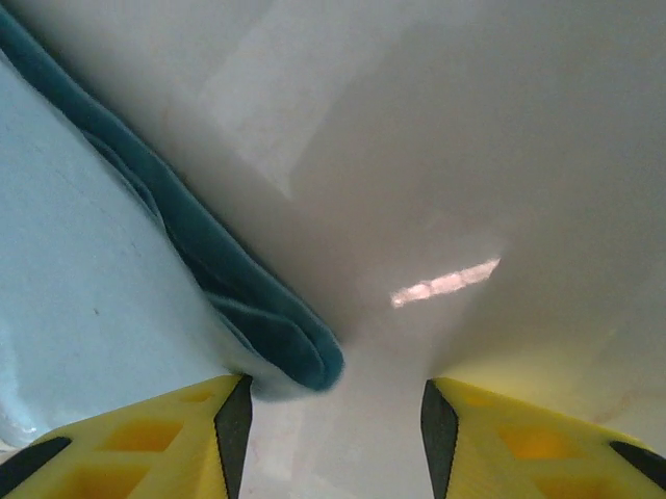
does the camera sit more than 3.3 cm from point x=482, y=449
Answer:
Yes.
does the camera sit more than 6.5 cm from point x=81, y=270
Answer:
Yes.
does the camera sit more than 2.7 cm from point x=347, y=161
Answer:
Yes.
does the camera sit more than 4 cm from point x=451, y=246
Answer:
Yes.
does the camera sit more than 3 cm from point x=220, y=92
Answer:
Yes.
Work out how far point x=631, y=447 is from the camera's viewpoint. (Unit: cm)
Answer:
About 6.1 cm.
